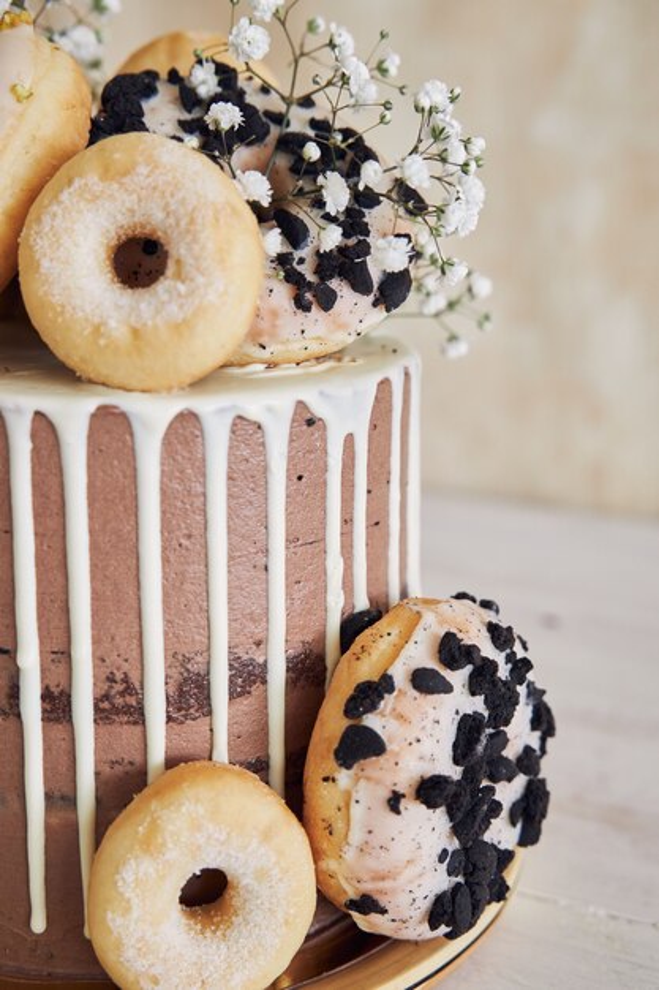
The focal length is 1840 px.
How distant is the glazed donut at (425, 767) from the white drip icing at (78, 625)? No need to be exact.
3 in
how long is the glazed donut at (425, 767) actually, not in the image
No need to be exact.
3 in
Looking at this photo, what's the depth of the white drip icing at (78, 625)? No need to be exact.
17 in
